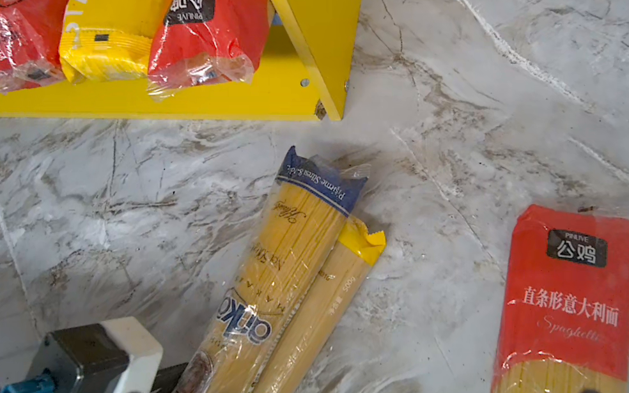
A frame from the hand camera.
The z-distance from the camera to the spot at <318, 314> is 32 cm.
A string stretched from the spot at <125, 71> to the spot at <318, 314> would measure 21 cm.
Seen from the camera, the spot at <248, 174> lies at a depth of 44 cm.
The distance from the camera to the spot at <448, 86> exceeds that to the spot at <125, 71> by 10 cm.
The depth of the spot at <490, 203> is 36 cm.
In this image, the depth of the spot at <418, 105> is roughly 41 cm.
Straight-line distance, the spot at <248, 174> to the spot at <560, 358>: 31 cm.
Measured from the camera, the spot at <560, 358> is 28 cm away.
